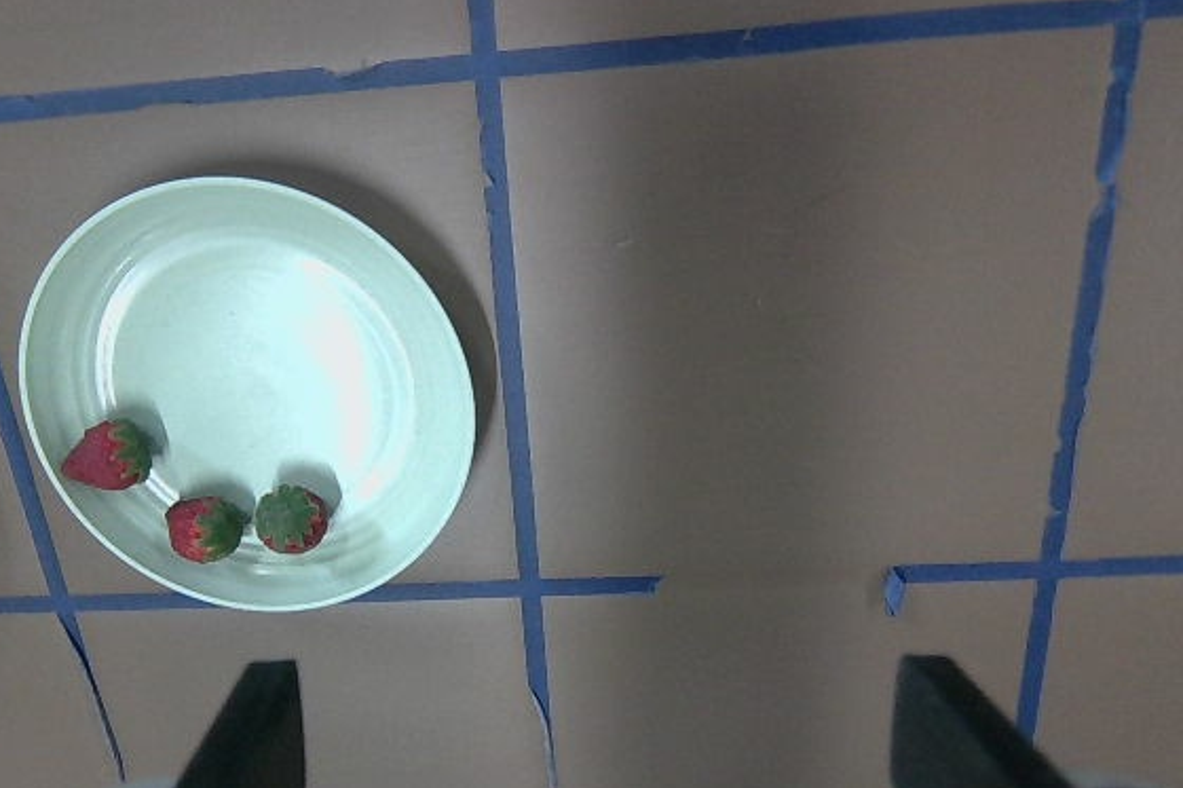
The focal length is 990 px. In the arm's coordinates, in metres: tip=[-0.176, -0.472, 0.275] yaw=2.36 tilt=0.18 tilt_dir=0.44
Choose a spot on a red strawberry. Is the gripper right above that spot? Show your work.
Red strawberry: at (110, 461)
Where the gripper would land: (603, 297)
Offset right in the picture ~ -0.212 m
Offset up in the picture ~ -0.065 m
Picture right, in the arm's axes = (cos(yaw), sin(yaw)) = (cos(2.36), sin(2.36)) = (-0.710, 0.704)
Picture up, in the arm's axes = (-sin(yaw), cos(yaw)) = (-0.704, -0.710)
Move = offset right * picture right + offset up * picture up = -0.212 * (-0.710, 0.704) + (-0.065) * (-0.704, -0.710) = (0.196, -0.103) m
Goal = tip + move = (-0.176, -0.472) + (0.196, -0.103) = (0.020, -0.575) m
Length of the move = sqrt(0.196**2 + (-0.103)**2) = 0.221 m
Lined up (within 0.02 m)? 0.221 >= 0.02, so no
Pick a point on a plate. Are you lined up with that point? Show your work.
Plate: at (227, 313)
Where the gripper would land: (603, 297)
Offset right in the picture ~ -0.160 m
Offset up in the picture ~ -0.005 m
Picture right, in the arm's axes = (cos(yaw), sin(yaw)) = (cos(2.36), sin(2.36)) = (-0.710, 0.704)
Picture up, in the arm's axes = (-sin(yaw), cos(yaw)) = (-0.704, -0.710)
Move = offset right * picture right + offset up * picture up = -0.160 * (-0.710, 0.704) + (-0.005) * (-0.704, -0.710) = (0.117, -0.109) m
Goal = tip + move = (-0.176, -0.472) + (0.117, -0.109) = (-0.059, -0.581) m
Length of the move = sqrt(0.117**2 + (-0.109)**2) = 0.160 m
Lined up (within 0.02 m)? 0.160 >= 0.02, so no
